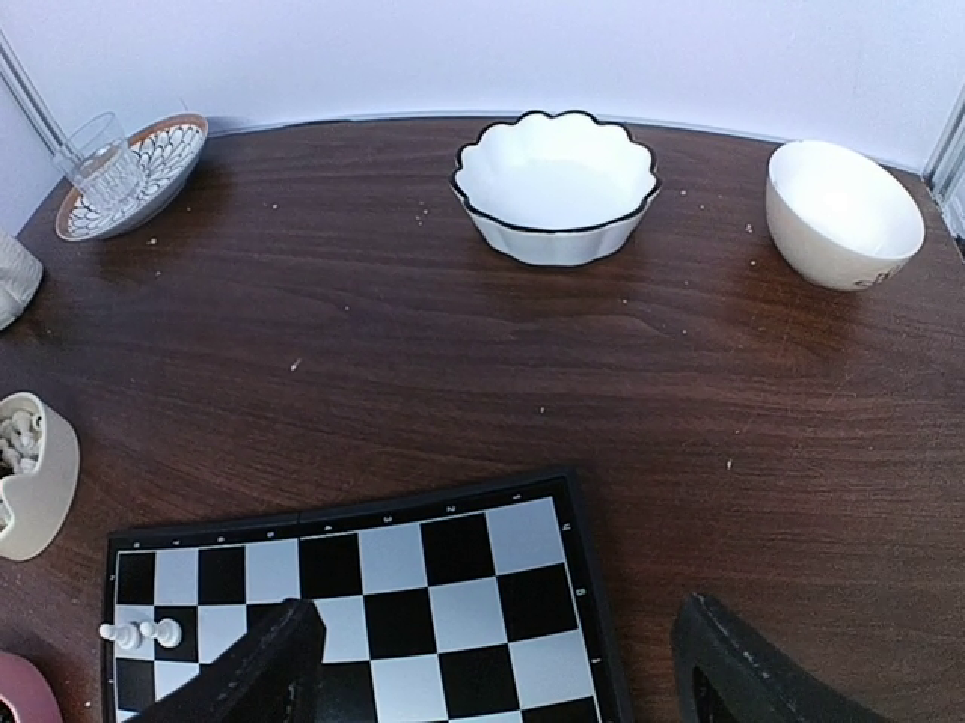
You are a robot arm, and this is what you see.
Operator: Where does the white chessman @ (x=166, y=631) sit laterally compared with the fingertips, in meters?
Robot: 0.17 m left, roughly.
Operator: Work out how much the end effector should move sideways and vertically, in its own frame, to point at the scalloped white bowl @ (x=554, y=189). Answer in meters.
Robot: It's 0.04 m right and 0.06 m up in the gripper's frame.
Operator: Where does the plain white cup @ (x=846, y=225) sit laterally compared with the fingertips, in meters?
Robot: 0.26 m right, roughly.
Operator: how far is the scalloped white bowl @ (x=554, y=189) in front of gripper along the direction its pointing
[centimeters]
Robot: Still 32 cm.
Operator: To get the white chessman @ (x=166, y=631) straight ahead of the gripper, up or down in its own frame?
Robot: For pointing at the white chessman @ (x=166, y=631), the required vertical shift in the tool frame is down.
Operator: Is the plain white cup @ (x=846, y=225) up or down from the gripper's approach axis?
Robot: To aim directly at the plain white cup @ (x=846, y=225), the end effector must shift, in its own frame, up.
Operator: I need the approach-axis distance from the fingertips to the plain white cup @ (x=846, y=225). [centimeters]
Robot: 26 cm from the fingertips.
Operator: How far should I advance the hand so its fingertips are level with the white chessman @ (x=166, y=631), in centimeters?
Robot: 7 cm in the pointing direction.
